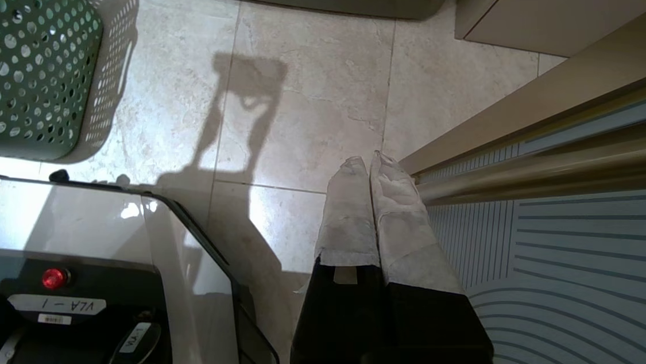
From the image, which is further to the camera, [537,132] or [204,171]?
[204,171]

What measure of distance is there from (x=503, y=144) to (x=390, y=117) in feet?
1.412

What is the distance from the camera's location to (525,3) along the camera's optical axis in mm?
635

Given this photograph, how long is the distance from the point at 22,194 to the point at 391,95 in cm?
64.1

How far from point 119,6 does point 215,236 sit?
20.23 inches

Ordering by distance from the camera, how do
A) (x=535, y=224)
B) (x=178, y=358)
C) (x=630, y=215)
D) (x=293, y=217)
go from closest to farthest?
(x=630, y=215) → (x=535, y=224) → (x=178, y=358) → (x=293, y=217)

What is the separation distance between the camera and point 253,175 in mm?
756

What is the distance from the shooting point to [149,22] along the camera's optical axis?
77.3cm

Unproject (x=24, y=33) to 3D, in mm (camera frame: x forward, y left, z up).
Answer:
(542, 428, 213)

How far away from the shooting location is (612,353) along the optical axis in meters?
0.208

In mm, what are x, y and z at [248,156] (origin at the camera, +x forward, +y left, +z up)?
(759, 151, 52)

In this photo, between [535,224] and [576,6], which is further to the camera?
[576,6]

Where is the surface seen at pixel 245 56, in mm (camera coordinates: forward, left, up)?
(776, 161, 262)

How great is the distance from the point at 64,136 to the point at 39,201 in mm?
253

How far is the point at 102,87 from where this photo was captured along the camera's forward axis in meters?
0.758

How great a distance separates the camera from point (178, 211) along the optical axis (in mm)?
514

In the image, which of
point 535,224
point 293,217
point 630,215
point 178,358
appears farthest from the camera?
point 293,217

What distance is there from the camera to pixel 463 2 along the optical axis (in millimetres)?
761

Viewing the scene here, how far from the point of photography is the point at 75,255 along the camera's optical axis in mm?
490

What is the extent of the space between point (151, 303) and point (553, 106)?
50.7 cm

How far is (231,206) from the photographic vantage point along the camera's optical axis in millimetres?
749

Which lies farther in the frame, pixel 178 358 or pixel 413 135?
pixel 413 135

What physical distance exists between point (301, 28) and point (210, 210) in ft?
1.387
